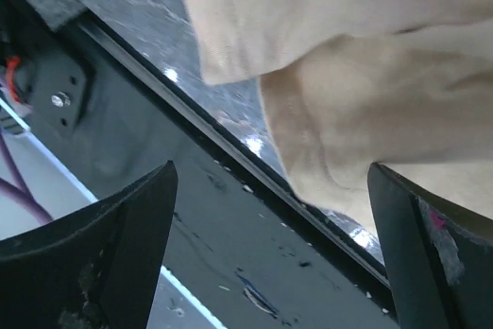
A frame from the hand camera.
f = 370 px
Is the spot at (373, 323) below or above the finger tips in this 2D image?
below
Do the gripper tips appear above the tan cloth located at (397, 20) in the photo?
no
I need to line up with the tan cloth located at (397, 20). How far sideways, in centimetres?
right by 5.2
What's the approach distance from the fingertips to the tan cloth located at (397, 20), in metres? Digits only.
0.048
